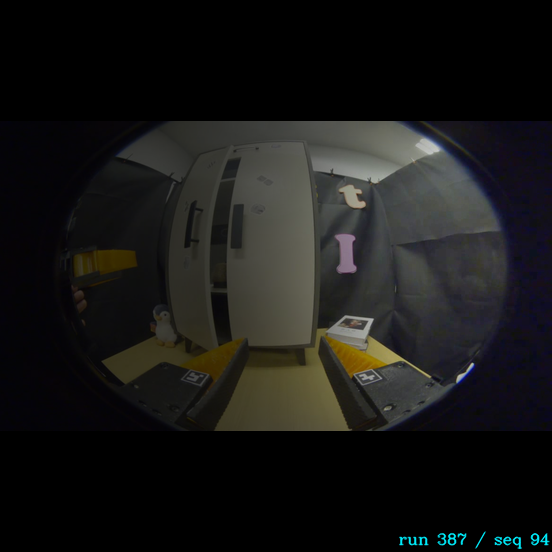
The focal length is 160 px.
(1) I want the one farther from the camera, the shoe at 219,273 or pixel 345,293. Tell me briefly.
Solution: I think pixel 345,293.
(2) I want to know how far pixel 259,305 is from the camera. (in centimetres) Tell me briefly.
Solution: Roughly 44.5cm from the viewpoint.
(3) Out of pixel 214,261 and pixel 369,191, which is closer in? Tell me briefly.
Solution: It looks like pixel 214,261 is nearer.
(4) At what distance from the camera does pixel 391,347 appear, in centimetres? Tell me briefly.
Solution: It's roughly 82.2cm from the lens.
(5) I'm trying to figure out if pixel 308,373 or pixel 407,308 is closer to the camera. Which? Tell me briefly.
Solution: Looks like pixel 308,373.
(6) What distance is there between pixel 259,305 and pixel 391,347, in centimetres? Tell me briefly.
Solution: 119.2cm
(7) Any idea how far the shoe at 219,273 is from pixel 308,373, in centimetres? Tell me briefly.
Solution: Roughly 47.9cm in a straight line.
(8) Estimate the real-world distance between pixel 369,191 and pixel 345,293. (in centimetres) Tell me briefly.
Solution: Approximately 99.5cm.
